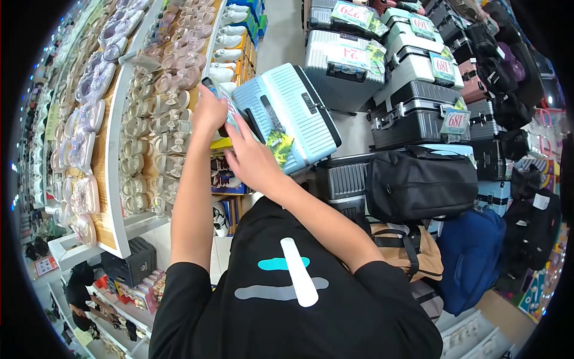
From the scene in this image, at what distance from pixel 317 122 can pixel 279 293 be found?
59.6cm

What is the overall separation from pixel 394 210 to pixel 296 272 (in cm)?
38.8

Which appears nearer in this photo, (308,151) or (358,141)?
(308,151)

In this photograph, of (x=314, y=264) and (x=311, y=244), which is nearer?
(x=314, y=264)

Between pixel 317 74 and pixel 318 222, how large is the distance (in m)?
0.748

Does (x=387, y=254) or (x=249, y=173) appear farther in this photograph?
(x=387, y=254)

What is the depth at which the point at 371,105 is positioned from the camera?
1.242 metres

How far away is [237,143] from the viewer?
1.058ft

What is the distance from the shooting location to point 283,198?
33.4 cm

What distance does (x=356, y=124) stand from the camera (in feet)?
4.321

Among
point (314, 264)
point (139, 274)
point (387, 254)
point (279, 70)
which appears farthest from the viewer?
point (139, 274)

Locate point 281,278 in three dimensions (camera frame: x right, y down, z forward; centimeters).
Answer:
(-2.1, 16.8, 28.5)

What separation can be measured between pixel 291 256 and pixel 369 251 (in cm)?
15.5

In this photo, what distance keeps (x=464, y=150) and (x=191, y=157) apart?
3.655 feet

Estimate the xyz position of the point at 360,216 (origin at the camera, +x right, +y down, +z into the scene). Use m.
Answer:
(0.253, 0.139, 0.669)

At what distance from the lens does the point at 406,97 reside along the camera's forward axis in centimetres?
71.7

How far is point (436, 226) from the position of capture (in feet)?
2.261

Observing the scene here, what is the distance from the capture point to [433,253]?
1.644ft

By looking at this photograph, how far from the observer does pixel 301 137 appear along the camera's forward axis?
0.687 metres

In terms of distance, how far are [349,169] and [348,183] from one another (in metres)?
0.054

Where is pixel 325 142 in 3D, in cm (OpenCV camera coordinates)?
(11.9, -14.4, 68.6)

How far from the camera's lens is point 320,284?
0.259 m

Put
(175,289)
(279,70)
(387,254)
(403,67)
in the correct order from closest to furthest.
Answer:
(175,289) → (387,254) → (279,70) → (403,67)
